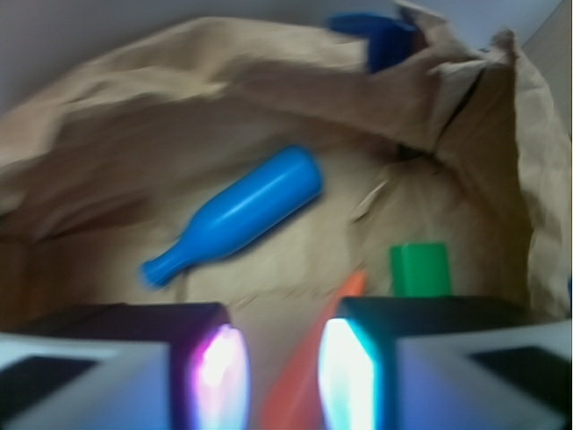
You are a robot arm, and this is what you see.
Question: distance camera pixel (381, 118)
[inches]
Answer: 5.0 in

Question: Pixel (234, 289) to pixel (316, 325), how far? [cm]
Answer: 5.2 cm

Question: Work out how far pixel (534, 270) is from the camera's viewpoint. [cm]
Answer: 7.8 cm

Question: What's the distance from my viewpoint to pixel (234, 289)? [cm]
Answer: 17.4 cm

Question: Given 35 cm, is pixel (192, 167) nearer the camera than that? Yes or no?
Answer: Yes

